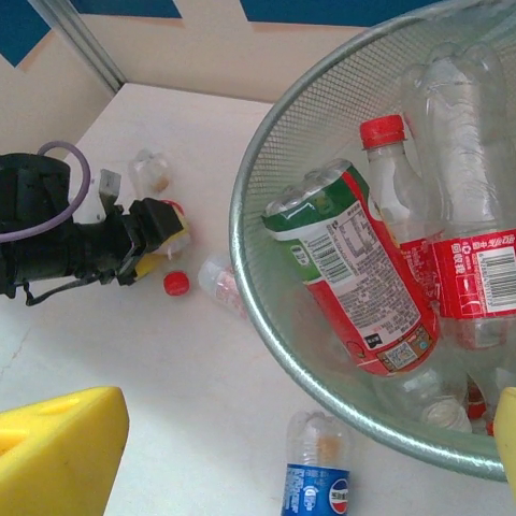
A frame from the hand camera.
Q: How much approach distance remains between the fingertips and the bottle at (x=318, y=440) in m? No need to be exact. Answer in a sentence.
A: The forward distance from the fingertips along the gripper's pointing direction to the bottle at (x=318, y=440) is 0.19 m.
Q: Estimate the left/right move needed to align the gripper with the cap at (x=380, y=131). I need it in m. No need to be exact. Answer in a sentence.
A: Taken left-right from the claw, the cap at (x=380, y=131) is located 0.05 m right.
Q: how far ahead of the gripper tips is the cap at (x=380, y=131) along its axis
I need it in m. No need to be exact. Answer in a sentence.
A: Counting only the direction the gripper points, the cap at (x=380, y=131) is ahead of the jaw tips by 0.23 m.
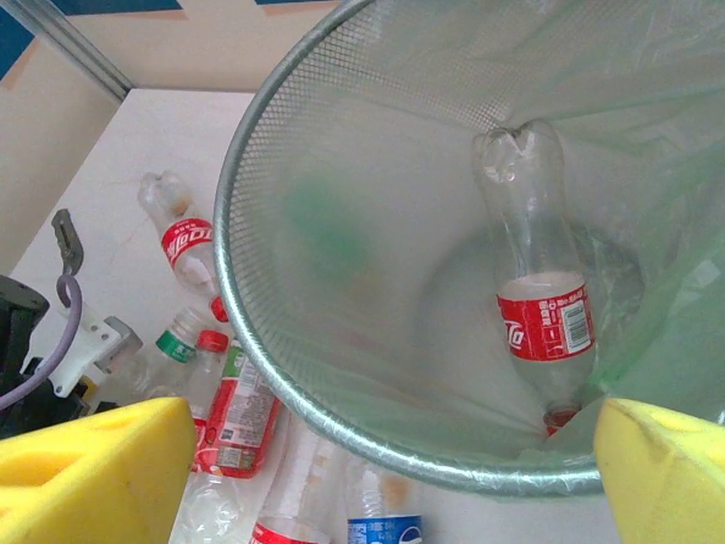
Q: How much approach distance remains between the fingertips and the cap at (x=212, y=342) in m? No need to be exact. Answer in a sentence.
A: The forward distance from the fingertips along the gripper's pointing direction to the cap at (x=212, y=342) is 0.32 m.
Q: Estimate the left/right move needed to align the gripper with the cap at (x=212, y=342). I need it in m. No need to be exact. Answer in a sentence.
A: Taken left-right from the claw, the cap at (x=212, y=342) is located 0.18 m left.
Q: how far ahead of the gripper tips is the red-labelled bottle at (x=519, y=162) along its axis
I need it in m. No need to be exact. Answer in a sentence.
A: Counting only the direction the gripper points, the red-labelled bottle at (x=519, y=162) is ahead of the jaw tips by 0.24 m.
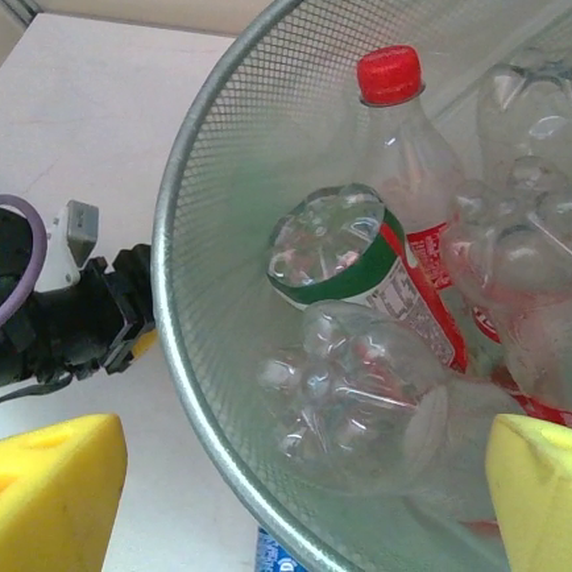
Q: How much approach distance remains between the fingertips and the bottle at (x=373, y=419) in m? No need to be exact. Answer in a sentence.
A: The forward distance from the fingertips along the gripper's pointing direction to the bottle at (x=373, y=419) is 0.06 m.
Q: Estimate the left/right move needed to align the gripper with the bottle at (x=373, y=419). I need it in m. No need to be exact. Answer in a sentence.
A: Taken left-right from the claw, the bottle at (x=373, y=419) is located 0.02 m right.
